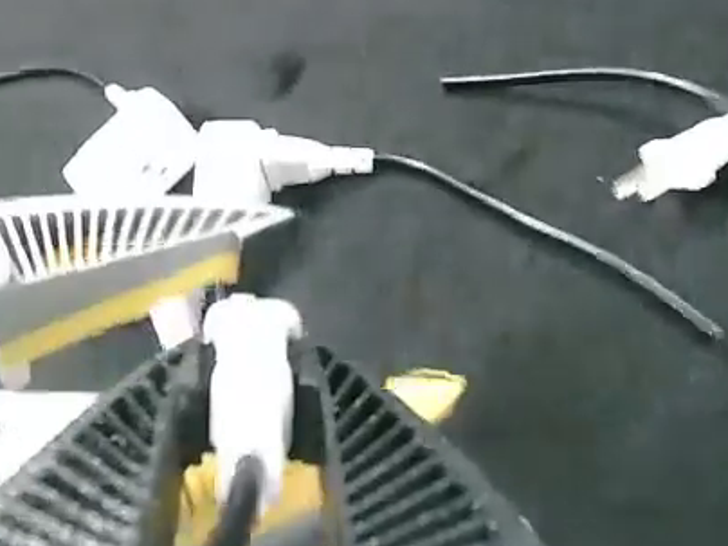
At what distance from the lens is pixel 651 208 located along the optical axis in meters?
0.249

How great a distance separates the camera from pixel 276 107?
31.6 cm

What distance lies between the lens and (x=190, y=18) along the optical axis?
357mm

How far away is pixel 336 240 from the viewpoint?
0.916ft

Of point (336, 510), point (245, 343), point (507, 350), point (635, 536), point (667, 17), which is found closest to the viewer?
point (336, 510)

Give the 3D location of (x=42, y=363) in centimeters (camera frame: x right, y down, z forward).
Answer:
(-12.1, 3.4, 30.0)

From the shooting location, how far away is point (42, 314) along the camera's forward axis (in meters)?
0.157

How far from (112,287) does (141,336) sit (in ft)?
0.429

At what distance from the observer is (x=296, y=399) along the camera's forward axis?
0.120 m

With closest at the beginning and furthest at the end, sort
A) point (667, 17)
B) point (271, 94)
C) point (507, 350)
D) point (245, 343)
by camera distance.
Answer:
point (245, 343) < point (507, 350) < point (667, 17) < point (271, 94)

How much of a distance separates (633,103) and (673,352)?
0.084m

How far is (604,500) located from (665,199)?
3.54 inches

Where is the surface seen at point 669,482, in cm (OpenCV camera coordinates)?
(7.7, 5.3, 21.5)

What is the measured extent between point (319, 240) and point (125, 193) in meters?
0.079

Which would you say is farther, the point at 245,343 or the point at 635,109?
the point at 635,109

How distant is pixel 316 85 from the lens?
315 millimetres

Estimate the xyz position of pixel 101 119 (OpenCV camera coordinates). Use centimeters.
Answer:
(-11.4, -6.7, 34.9)

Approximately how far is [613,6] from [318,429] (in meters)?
0.223

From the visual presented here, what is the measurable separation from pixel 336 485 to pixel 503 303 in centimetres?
15.9

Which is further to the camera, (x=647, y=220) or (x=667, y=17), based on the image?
(x=667, y=17)

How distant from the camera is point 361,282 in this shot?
10.59 inches

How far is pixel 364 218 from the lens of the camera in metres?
0.279
